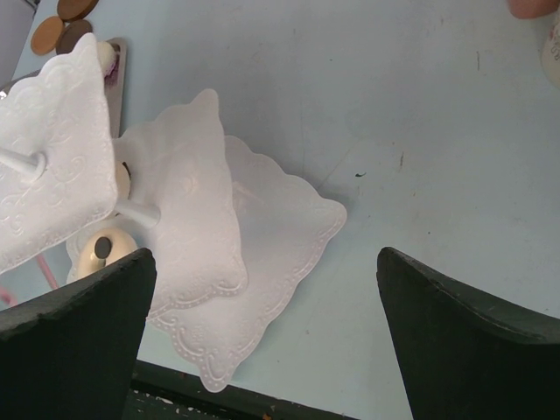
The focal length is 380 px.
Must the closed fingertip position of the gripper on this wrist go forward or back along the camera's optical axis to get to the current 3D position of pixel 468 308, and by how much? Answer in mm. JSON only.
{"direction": "back", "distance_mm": 62}

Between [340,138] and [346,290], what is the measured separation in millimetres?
179

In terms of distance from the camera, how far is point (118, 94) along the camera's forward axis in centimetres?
61.2

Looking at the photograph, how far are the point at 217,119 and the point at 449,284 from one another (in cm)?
27.5

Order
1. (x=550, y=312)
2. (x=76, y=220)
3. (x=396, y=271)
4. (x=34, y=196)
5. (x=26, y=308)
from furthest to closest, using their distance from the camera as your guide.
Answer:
(x=550, y=312), (x=34, y=196), (x=76, y=220), (x=396, y=271), (x=26, y=308)

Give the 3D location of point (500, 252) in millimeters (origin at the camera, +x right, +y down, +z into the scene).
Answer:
(209, 40, 362)

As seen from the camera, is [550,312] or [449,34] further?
[449,34]

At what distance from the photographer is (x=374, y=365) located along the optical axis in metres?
0.372

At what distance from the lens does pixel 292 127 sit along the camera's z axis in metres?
0.483

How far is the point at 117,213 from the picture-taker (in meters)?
0.365

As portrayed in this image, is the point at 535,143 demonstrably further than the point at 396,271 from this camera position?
Yes

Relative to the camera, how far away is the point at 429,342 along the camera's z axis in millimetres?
103

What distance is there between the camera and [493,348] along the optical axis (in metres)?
0.074

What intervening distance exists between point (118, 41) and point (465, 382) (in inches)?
29.07

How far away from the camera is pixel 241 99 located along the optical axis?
0.525m

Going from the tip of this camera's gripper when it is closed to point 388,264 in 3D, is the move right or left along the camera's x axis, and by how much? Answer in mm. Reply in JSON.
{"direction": "right", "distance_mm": 45}

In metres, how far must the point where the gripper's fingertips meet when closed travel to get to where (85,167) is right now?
0.138

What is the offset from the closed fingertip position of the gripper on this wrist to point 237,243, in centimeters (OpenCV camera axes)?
(-2.7, 0.8, 14.6)

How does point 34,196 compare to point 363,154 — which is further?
point 363,154

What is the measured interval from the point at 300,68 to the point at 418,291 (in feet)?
1.475

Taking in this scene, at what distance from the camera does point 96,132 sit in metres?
0.222

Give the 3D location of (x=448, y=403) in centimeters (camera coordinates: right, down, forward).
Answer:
(4.1, 4.7, 9.2)

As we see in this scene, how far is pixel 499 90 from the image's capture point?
40.6cm

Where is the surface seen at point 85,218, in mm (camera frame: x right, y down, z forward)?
(-108, 5, 203)

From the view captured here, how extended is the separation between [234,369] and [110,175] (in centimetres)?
29.1

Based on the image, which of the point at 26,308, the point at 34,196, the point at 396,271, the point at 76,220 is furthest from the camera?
the point at 34,196

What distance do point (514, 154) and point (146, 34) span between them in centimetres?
58.8
